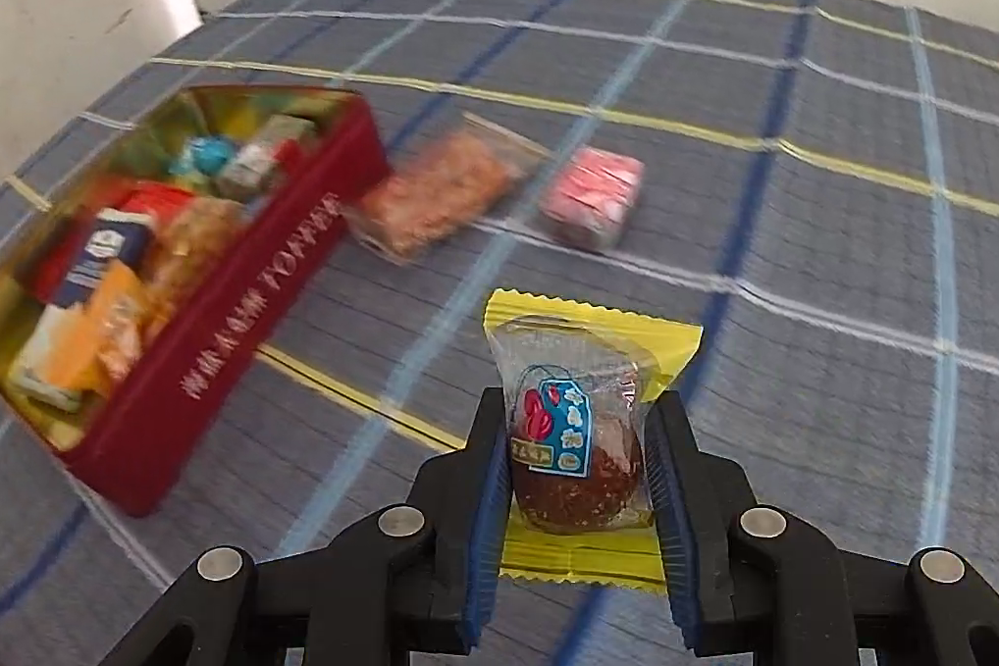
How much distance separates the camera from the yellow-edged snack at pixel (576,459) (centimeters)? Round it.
10 cm
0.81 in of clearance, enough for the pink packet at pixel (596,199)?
no
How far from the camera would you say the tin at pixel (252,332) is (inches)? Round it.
9 in
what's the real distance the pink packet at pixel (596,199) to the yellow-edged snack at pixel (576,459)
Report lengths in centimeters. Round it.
17 cm
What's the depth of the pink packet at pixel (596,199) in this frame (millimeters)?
266 mm
